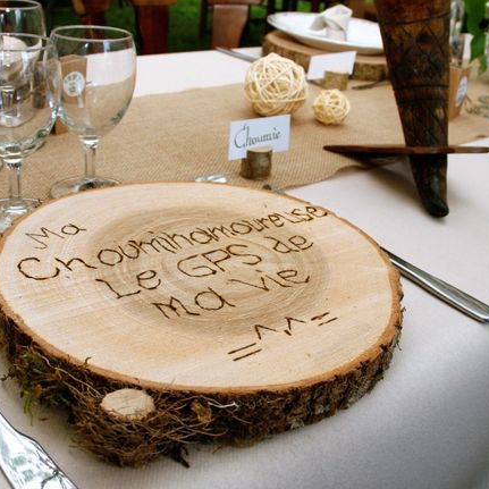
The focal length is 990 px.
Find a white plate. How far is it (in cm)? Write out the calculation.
Pixel: (318, 38)
Edges: (268, 20), (381, 43)
Apparent size = sqrt((381 - 268)^2 + (43 - 20)^2) = 115 px
True size: about 19.1 cm
Distance = focal length * true size / apparent size = 990 * 19.1 / 115 = 164.4 cm
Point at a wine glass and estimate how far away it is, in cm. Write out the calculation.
Pixel: (9, 110)
Edges: (0, 233), (11, 35)
Apparent size = sqrt((11 - 0)^2 + (233 - 35)^2) = 198 px
True size: about 16.6 cm
Distance = focal length * true size / apparent size = 990 * 16.6 / 198 = 83.0 cm
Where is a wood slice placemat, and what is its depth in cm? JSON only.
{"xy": [192, 312], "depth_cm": 71.6}
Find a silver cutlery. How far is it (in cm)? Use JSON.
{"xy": [436, 285], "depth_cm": 84.8}
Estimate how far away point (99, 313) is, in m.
0.702
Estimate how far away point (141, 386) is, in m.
0.641
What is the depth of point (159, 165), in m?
1.071
